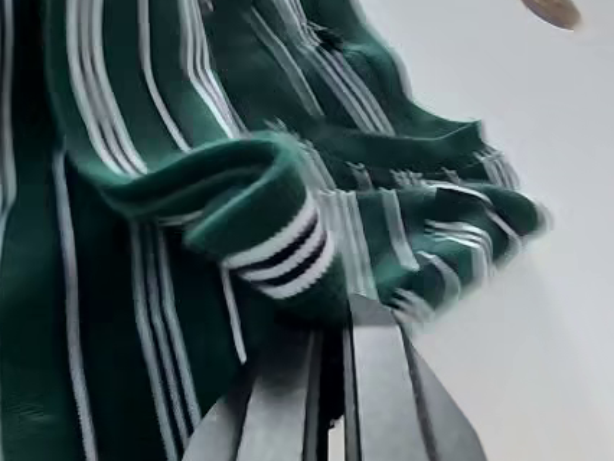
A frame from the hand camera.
* **pixel <340, 275> depth from viewpoint (inches):** 3.0
* **camera-to-pixel <276, 370> distance (inches):** 2.5
* **pixel <431, 275> or pixel <288, 375> farther away:** pixel <431, 275>
